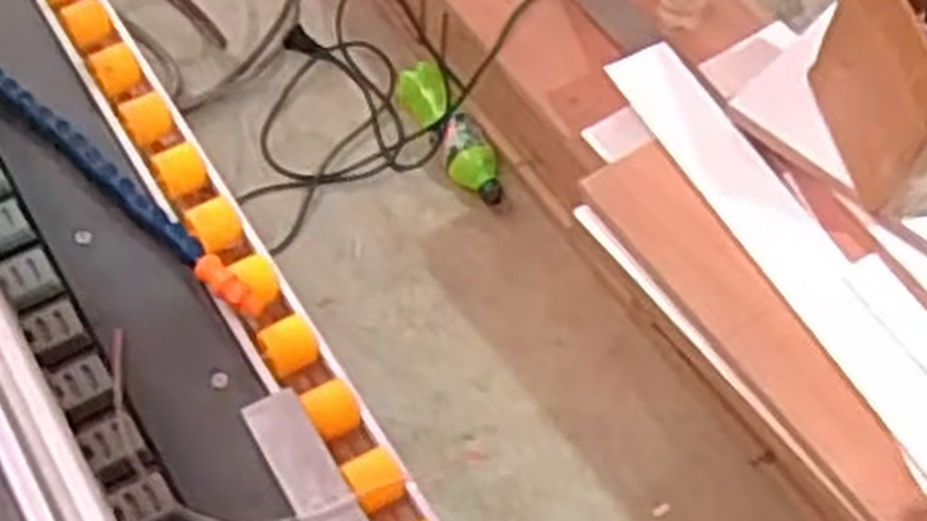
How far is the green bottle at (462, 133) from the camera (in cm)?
160.4
